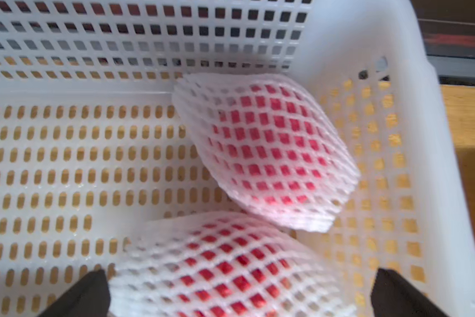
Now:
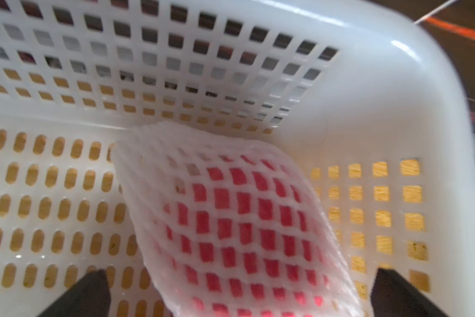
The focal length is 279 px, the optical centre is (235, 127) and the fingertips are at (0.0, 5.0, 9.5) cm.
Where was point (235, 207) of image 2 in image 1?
[259, 120]
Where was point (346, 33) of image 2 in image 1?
out of view
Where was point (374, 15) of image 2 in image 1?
out of view
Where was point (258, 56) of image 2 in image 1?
[259, 11]
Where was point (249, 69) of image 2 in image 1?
[255, 23]
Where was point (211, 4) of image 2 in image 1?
out of view
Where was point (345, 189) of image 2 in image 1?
[343, 99]
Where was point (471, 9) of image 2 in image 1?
out of view
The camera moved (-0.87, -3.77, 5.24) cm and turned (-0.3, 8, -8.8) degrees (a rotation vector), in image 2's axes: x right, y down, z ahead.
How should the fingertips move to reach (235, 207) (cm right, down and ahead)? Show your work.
Same point in image 1: (259, 120)
Lens distortion: small
Corrected for the turn = (259, 120) rotated by (0.3, -8, 8.8) degrees = (221, 119)
Parallax in y = 119 - 207 = -88 px
Pixels from centre = 119 - 127 = -8 px
Depth = (focal length * move down - pixels from centre * move ahead) / parallax = (279 * (-3.77) - (-8) * 5.24) / (-88) = (-1051.83 - (-41.92)) / (-88) = -1009.91 / (-88) = 11.5 cm
Right of the camera ~ 0.0 cm
Down from the camera ~ 3.1 cm
From the fingertips = (right, down, depth) - fingertips = (0.0, 3.1, 11.5) - (0.0, 5.0, 9.5) = (0.0, -1.9, 2.0) cm
If I closed now, would that point be between the fingertips? no
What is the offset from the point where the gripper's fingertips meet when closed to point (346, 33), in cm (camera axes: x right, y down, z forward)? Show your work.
Same point in image 1: out of view, so can't triangulate
Depth ~ 10.3 cm
Right of the camera ~ 4.1 cm
Down from the camera ~ -3.2 cm
From the fingertips = (right, down, depth) - fingertips = (4.1, -3.2, 10.3) - (0.0, 5.0, 9.5) = (4.1, -8.2, 0.8) cm
If I closed now, would that point be between the fingertips? no
